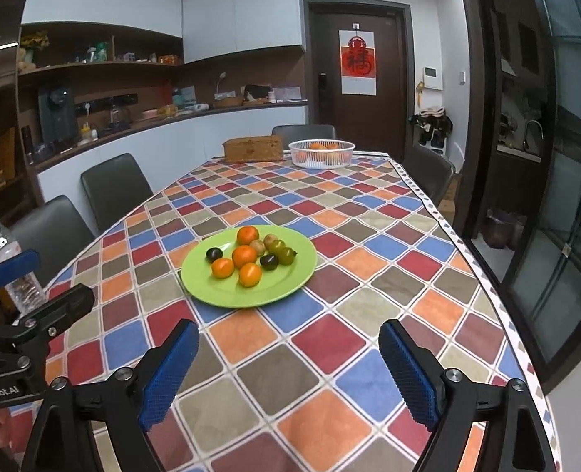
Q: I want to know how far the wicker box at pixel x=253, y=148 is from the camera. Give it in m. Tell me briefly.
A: I'd say 1.0 m.
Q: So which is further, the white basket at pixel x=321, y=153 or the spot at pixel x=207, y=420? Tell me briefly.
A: Farther: the white basket at pixel x=321, y=153
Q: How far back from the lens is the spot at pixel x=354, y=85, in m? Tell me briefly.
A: The spot at pixel x=354, y=85 sits about 2.1 m away.
